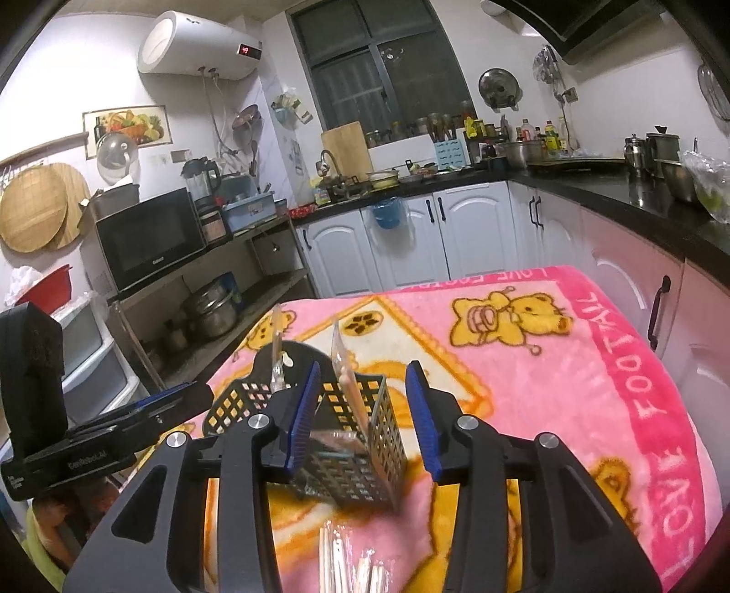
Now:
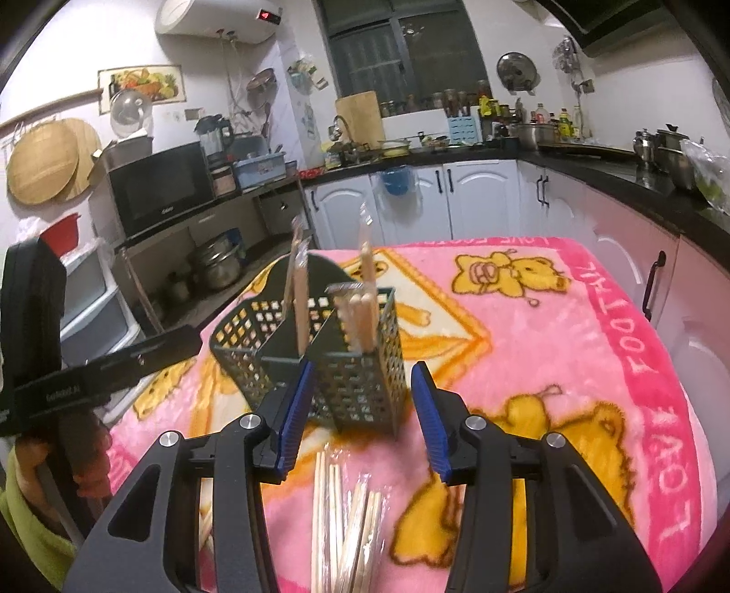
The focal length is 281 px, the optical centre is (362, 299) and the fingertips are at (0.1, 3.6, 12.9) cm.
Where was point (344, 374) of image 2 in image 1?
[339, 467]
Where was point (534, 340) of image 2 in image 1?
[537, 395]
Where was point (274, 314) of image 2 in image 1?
[265, 395]
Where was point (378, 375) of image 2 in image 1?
[372, 470]
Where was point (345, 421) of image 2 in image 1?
[345, 500]
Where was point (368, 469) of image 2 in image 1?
[371, 544]
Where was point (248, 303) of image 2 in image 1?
[238, 384]
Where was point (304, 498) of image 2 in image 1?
[310, 572]
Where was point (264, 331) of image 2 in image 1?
[257, 409]
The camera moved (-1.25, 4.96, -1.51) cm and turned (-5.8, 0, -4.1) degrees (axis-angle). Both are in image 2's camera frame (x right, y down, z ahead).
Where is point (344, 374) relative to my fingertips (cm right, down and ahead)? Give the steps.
In image 1: (339, 467)
Lens distortion: too large to triangulate
Depth by eye ~ 21.2 cm
Right of the camera = (x - centre x) * depth / focal length = (344 - 362) * 21.2 / 281 = -1.4 cm
Down from the camera = (y - centre y) * depth / focal length = (374 - 299) * 21.2 / 281 = 5.7 cm
From the fingertips = (right, down, depth) - fingertips = (-1.4, 5.7, 21.2) - (0.1, 3.6, 12.9) = (-1.5, 2.1, 8.3) cm
Between the fingers? no
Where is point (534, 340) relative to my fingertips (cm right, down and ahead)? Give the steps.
In image 1: (537, 395)
Lens distortion: too large to triangulate
Depth by eye ~ 29.6 cm
Right of the camera ~ 21.2 cm
Down from the camera ~ 5.0 cm
From the fingertips = (right, down, depth) - fingertips = (21.2, 5.0, 29.6) - (0.1, 3.6, 12.9) = (21.1, 1.4, 16.7) cm
Between the fingers? no
